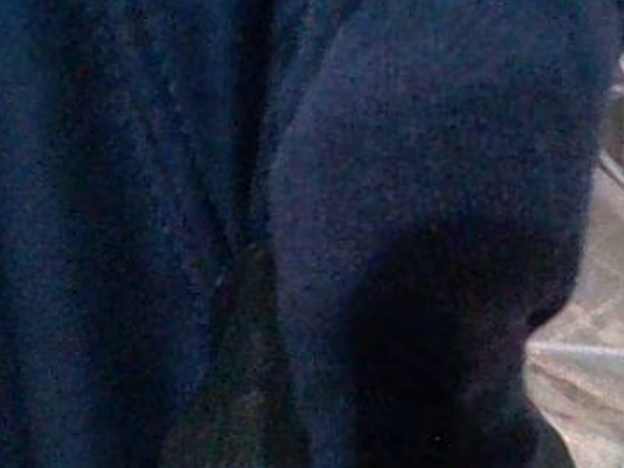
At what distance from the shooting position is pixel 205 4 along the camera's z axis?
90 millimetres

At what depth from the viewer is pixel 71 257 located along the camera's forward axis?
91 mm

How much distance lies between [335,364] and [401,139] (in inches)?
0.71

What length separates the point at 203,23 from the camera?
0.294ft

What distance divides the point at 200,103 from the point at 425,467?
0.180 ft

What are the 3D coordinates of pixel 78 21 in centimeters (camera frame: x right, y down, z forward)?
(-3.1, -2.8, 9.4)

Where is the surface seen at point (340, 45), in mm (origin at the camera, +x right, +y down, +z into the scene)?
(2, -15, 58)

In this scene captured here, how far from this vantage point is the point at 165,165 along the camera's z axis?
0.299ft

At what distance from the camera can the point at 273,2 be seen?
8.9 centimetres

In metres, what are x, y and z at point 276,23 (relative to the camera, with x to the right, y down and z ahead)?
(-0.005, -0.026, 0.090)

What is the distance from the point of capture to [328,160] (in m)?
0.06

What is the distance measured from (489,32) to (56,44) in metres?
0.06

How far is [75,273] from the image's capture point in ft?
0.30

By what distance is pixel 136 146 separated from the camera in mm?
92

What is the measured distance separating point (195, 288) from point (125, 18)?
0.121ft

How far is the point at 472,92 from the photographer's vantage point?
54mm
